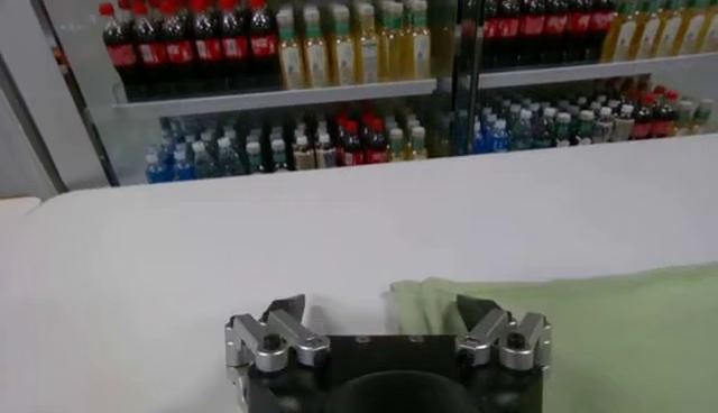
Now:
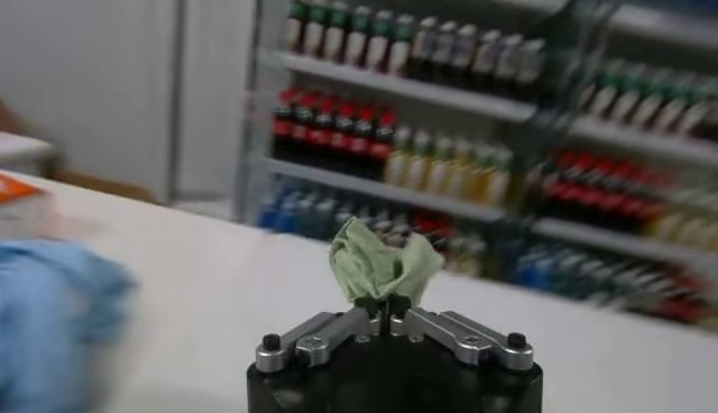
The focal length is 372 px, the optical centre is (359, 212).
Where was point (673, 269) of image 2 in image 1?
[638, 87]
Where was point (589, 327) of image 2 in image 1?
[583, 179]
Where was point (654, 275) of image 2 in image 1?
[620, 99]
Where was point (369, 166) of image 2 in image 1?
[257, 72]
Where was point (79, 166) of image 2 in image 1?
out of view
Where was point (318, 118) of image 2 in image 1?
[165, 28]
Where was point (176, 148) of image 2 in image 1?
[36, 132]
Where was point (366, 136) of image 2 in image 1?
[238, 33]
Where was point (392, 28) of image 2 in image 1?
out of view
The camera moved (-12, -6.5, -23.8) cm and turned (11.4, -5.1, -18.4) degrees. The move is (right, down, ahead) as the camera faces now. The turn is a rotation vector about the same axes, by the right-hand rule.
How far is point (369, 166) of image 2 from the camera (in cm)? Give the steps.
In image 1: (257, 72)
Lens distortion: small
Corrected for the turn = (257, 72) rotated by (-11.4, 5.1, 18.4) degrees = (330, 134)
Shift in x = 330 - 369 = -39 px
Pixels from centre = 330 - 359 = -29 px
Depth = (focal length * move right - pixels from centre * move ahead) / shift = (372 * (-12) - (-29) * (-23.8)) / (-39) = (-4464 - 690.2) / (-39) = -5154.2 / (-39) = 132.2 cm
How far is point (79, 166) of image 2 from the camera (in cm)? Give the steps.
In image 1: out of view, so can't triangulate
Depth ~ 207.6 cm
